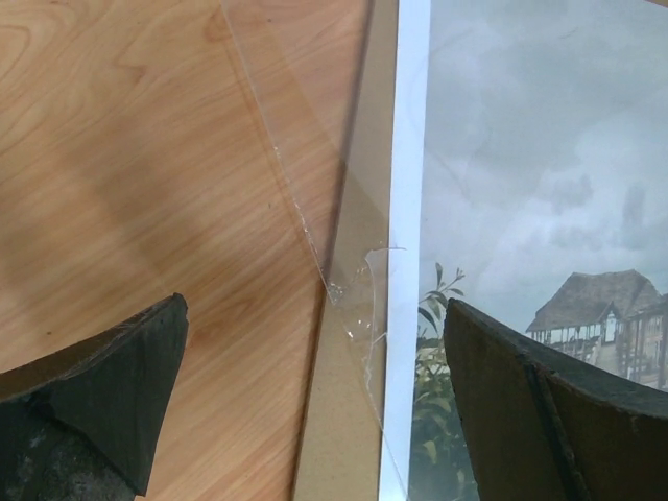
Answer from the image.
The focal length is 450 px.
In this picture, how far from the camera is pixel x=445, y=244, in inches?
The depth is 8.5 in.

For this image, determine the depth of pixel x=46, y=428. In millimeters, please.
Pixel x=46, y=428 sits about 69 mm away.

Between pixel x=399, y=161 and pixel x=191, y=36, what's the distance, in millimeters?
Somewhere around 97 mm.

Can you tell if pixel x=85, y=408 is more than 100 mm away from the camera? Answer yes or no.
no

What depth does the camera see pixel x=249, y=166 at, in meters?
Roughly 0.172 m from the viewpoint.

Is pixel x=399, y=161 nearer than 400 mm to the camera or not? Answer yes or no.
yes

